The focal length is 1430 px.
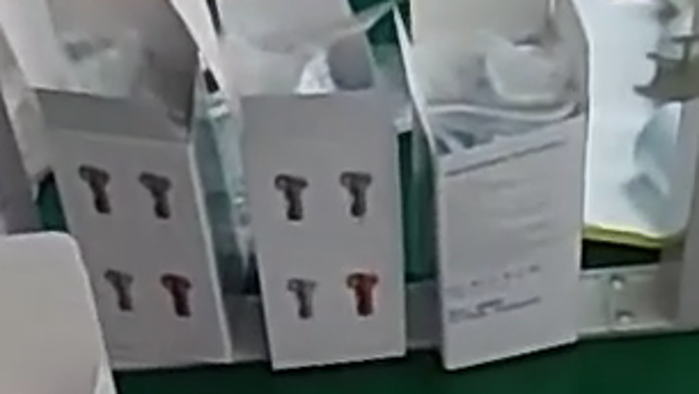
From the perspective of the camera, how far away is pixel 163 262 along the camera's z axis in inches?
27.56

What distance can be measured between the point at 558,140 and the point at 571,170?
0.056ft

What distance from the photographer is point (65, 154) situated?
654mm

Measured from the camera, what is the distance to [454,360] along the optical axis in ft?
2.424

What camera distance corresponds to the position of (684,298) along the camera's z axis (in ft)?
2.396

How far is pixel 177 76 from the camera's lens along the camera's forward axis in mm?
692

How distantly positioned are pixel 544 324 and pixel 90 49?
26.5 centimetres

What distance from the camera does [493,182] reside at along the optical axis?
64.3cm

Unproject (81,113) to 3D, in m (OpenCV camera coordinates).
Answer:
(-0.118, -0.037, 0.631)

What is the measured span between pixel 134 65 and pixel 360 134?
0.115 metres

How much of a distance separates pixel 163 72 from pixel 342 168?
106mm

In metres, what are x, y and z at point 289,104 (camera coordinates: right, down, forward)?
(-0.026, -0.040, 0.626)

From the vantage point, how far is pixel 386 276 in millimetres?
702

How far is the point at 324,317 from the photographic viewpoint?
715 millimetres

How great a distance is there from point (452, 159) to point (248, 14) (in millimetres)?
116

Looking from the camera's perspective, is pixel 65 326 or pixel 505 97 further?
pixel 505 97

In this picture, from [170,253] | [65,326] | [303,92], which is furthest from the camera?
[170,253]

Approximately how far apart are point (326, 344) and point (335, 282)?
0.148ft

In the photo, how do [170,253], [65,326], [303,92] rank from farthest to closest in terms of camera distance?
[170,253] → [303,92] → [65,326]

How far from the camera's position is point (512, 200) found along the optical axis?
2.134 feet

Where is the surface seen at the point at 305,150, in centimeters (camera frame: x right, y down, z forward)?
(-1.9, -2.1, 64.0)
